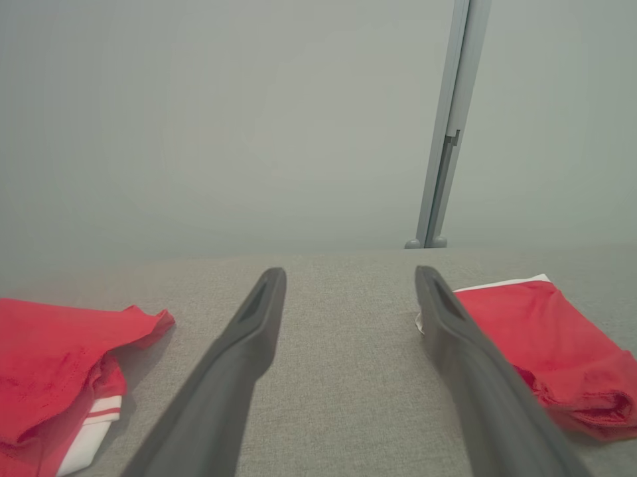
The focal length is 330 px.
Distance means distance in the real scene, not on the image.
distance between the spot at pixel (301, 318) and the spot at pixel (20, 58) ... 63.0 cm.
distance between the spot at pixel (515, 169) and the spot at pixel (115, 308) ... 82.5 cm.
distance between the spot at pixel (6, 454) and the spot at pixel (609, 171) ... 113.2 cm.
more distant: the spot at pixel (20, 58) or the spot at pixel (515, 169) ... The spot at pixel (515, 169).
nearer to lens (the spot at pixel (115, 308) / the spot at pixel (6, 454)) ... The spot at pixel (6, 454).
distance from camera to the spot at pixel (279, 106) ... 63.7 cm.
